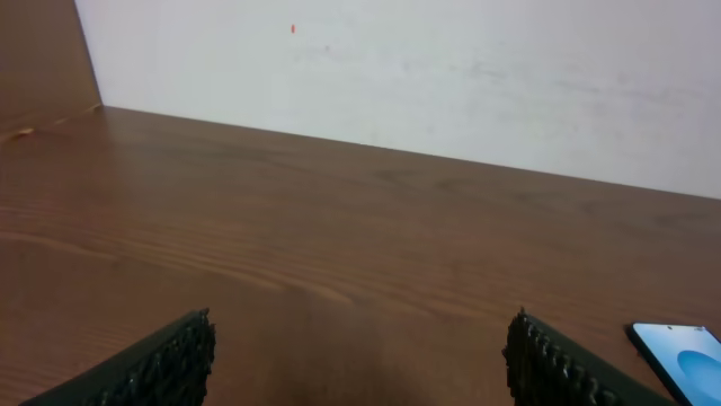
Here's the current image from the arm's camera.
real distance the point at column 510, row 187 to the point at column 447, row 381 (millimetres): 355
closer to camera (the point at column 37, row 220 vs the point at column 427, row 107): point at column 37, row 220
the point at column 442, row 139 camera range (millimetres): 601
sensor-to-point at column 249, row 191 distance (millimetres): 461
